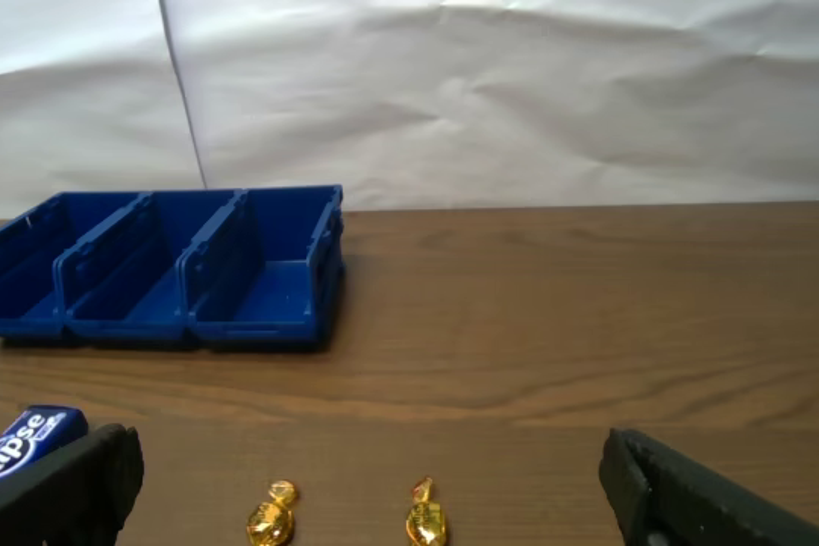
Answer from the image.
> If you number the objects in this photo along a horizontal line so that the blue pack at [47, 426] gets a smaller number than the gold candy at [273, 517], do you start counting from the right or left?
left
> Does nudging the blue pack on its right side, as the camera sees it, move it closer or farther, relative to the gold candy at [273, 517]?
farther
